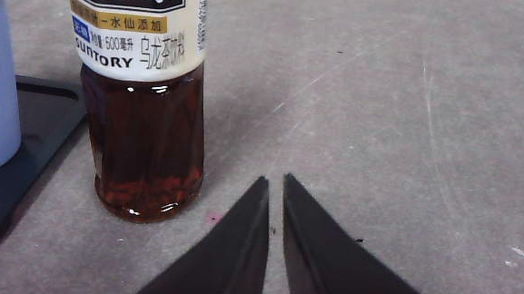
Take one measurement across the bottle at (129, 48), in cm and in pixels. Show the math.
Actual span ~ 5.7 cm
Edges: (76, 48), (203, 48)
Span in pixels = 203 - 76 = 127 px
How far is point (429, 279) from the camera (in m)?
0.234
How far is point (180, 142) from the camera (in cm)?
21.8
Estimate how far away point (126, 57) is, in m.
0.178
